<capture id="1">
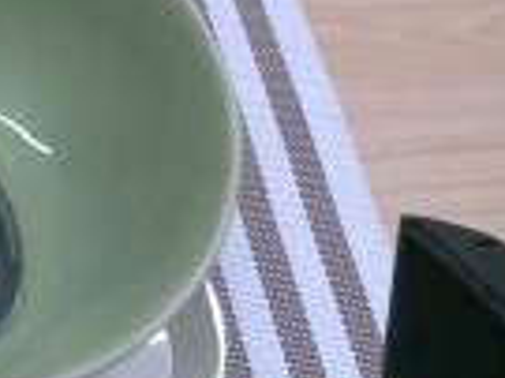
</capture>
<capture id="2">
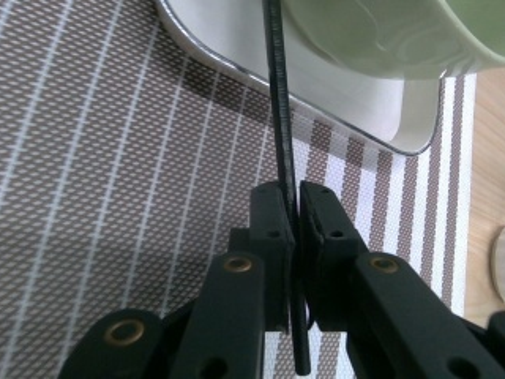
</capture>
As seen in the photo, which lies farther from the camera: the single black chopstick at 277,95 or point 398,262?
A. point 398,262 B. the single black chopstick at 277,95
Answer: B
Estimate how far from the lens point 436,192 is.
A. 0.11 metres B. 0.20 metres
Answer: B
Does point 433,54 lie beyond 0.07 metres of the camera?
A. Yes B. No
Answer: A
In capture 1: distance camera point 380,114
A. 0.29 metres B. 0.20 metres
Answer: A
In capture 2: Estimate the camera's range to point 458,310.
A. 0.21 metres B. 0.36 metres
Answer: A
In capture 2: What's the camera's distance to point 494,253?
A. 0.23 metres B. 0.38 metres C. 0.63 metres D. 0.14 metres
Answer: A
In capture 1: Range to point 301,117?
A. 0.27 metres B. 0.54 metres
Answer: A
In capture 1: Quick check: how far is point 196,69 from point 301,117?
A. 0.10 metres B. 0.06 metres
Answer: A
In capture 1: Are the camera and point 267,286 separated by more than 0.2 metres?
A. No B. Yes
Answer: B
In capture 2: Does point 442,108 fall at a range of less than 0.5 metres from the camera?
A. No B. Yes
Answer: B
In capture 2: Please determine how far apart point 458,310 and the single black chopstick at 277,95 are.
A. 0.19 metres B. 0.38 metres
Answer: A
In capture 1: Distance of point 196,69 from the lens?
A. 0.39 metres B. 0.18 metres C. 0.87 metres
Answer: B
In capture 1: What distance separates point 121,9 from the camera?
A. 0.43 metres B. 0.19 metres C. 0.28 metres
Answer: B
